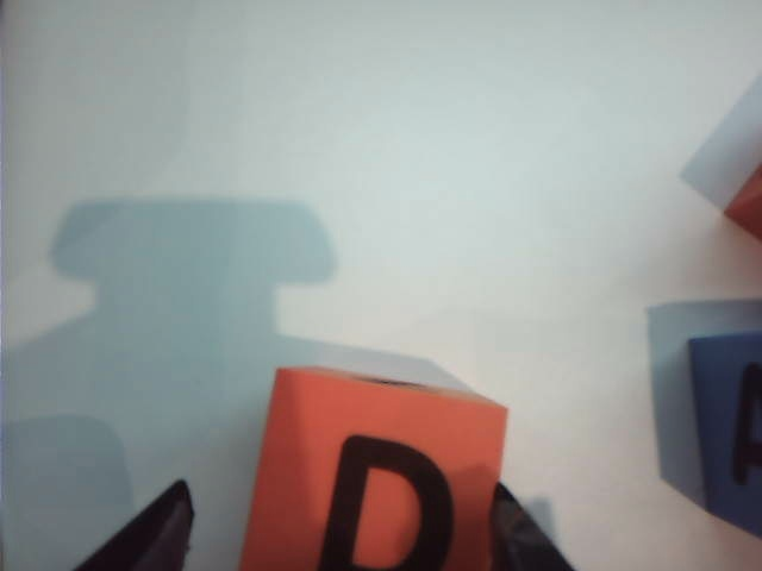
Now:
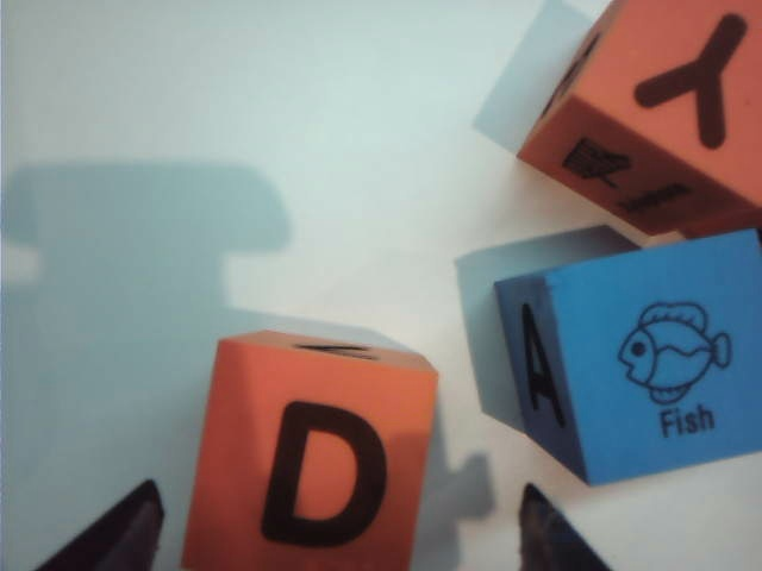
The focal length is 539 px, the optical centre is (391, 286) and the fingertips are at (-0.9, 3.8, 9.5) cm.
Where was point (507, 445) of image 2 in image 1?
[682, 518]
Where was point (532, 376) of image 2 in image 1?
[746, 444]
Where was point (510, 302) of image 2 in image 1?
[715, 361]
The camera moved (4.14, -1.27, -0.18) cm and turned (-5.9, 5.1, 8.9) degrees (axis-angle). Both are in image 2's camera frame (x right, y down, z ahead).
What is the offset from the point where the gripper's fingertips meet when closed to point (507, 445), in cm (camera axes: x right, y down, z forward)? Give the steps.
Match in image 1: (682, 518)
Lens distortion: small
With the camera's turn undone = (682, 518) rotated by (5.9, -5.1, -8.9) degrees = (640, 407)
Shift in x = 640 - 507 = 133 px
Pixels from centre = 640 - 391 = 249 px
Depth = (focal length * move right - pixels from centre * move ahead) / shift = (539 * 4.14 - 249 * (-0.18)) / 133 = (2231.46 - (-44.82)) / 133 = 2276.28 / 133 = 17.1 cm
Right of the camera = (x - centre x) * depth / focal length = (507 - 391) * 17.1 / 539 = 3.7 cm
Down from the camera = (y - centre y) * depth / focal length = (445 - 286) * 17.1 / 539 = 5.0 cm
From the fingertips = (right, down, depth) - fingertips = (3.7, 5.0, 17.1) - (-0.9, 3.8, 9.5) = (4.6, 1.2, 7.6) cm
Would the fingertips close on that exact spot? no
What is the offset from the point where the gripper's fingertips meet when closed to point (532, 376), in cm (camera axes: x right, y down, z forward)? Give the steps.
Match in image 1: (746, 444)
Lens distortion: small
With the camera's turn undone = (746, 444) rotated by (5.9, -5.1, -8.9) degrees = (689, 330)
Shift in x = 689 - 532 = 157 px
Pixels from centre = 689 - 391 = 298 px
Depth = (focal length * move right - pixels from centre * move ahead) / shift = (539 * 4.14 - 298 * (-0.18)) / 157 = (2231.46 - (-53.64)) / 157 = 2285.1 / 157 = 14.6 cm
Right of the camera = (x - centre x) * depth / focal length = (532 - 391) * 14.6 / 539 = 3.8 cm
Down from the camera = (y - centre y) * depth / focal length = (376 - 286) * 14.6 / 539 = 2.4 cm
From the fingertips = (right, down, depth) - fingertips = (3.8, 2.4, 14.6) - (-0.9, 3.8, 9.5) = (4.7, -1.4, 5.1) cm
Would the fingertips close on that exact spot? no
